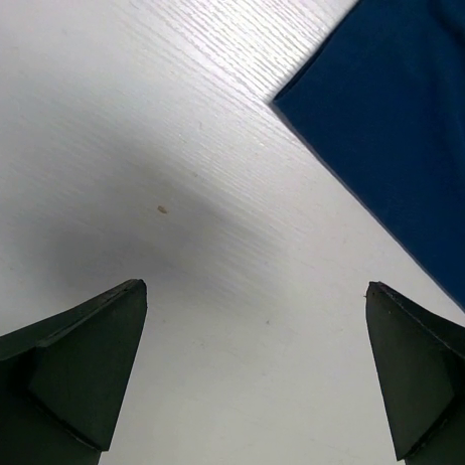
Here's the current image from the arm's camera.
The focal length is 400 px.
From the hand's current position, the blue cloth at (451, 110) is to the right.
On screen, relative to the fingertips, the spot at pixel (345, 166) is higher.
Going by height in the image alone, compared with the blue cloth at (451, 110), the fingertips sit lower.
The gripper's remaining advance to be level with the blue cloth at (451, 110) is 0.149 metres.
